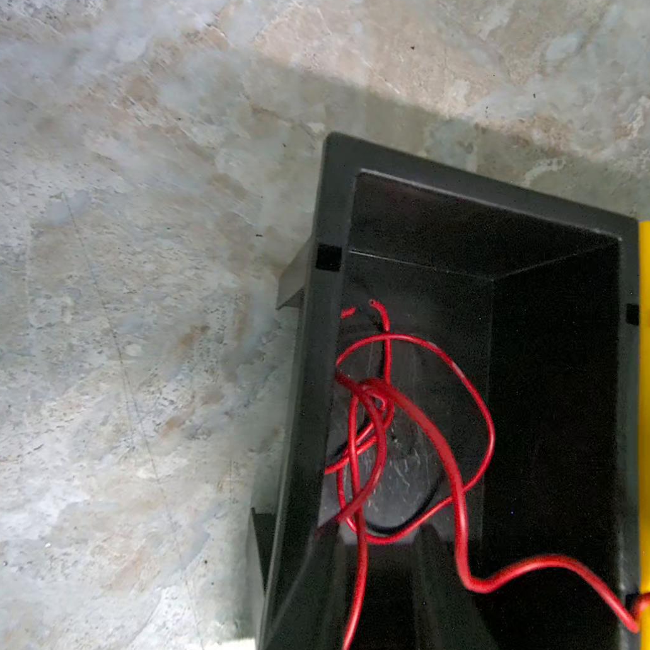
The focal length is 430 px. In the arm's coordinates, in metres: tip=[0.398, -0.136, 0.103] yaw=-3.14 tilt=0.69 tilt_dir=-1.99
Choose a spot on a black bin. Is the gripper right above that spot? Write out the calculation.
Black bin: pixel (500, 271)
Where the gripper would land: (301, 461)
Error right in the picture ≈ 0.090 m
Error up in the picture ≈ 0.079 m
Picture right, in the arm's axes = (cos(yaw), sin(yaw)) = (cos(-3.14), sin(-3.14)) = (-1.000, -0.002)
Picture up, in the arm's axes = (-sin(yaw), cos(yaw)) = (0.002, -1.000)
Move = error right × picture right + error up × picture up = 0.090 × (-1.000, -0.002) + 0.079 × (0.002, -1.000) = (-0.090, -0.079) m
New position = tip + move = (0.398, -0.136) + (-0.090, -0.079) = (0.308, -0.215) m
Distance to move = √((-0.090)² + (-0.079)²) = 0.120 m
Lined up (within 0.02 m)? 0.120 ≥ 0.02, so no
